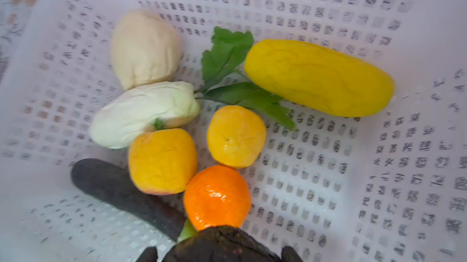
Right now, the white perforated basket @ (400, 196) is thirteen centimetres from the gripper tips.
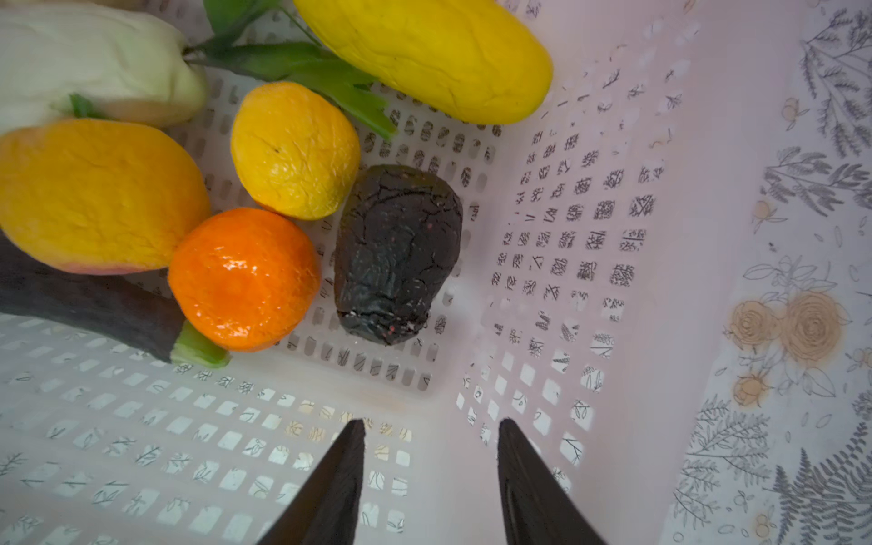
Right now, the orange fruit @ (243, 267) is ten centimetres from the gripper tips.
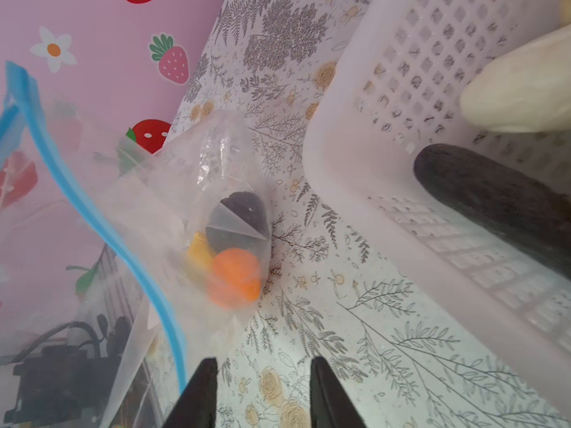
Right now, the orange fruit @ (239, 280) is twenty centimetres from the gripper tips.
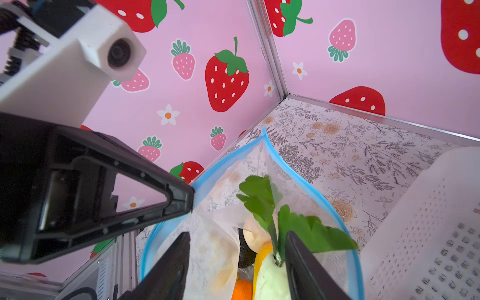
Right now, the white perforated basket @ (420, 255) is thirty-two centimetres from the gripper tips.
